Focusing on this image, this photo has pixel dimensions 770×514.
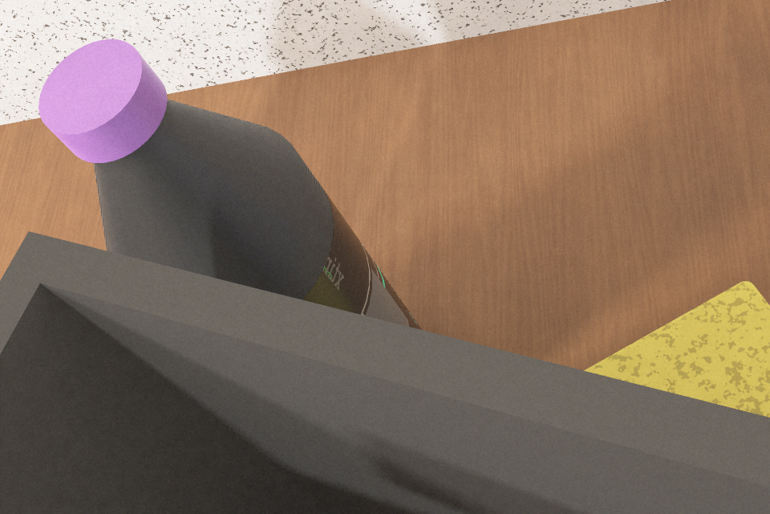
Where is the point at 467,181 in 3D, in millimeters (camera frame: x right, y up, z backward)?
(37, 34, -482)

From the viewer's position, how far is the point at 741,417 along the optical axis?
169 millimetres

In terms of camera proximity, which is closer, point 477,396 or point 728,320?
point 477,396

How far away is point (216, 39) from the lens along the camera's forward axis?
533 mm

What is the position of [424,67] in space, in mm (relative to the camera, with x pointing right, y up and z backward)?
(19, 92, -523)

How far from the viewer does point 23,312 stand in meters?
0.229

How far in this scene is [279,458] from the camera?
316 millimetres

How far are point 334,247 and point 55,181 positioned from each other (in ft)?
0.935

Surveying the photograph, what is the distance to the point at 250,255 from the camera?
12.00 inches

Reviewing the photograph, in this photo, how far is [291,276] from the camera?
0.317 m

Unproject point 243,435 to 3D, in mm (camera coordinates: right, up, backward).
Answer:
(-40, -51, -305)

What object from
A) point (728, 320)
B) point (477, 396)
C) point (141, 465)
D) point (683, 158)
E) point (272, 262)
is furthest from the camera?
point (683, 158)

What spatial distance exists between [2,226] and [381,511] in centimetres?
32.1

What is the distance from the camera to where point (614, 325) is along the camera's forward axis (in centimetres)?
42.6

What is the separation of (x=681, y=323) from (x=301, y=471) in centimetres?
15.5

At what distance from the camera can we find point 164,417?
10.99 inches

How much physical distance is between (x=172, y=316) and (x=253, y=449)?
0.114m

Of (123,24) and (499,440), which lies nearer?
(499,440)

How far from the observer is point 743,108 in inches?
17.87

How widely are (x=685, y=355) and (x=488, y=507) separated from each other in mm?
151

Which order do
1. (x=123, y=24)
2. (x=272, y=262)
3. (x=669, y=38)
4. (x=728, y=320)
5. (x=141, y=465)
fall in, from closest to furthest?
1. (x=141, y=465)
2. (x=272, y=262)
3. (x=728, y=320)
4. (x=669, y=38)
5. (x=123, y=24)

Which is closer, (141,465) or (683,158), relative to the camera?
(141,465)
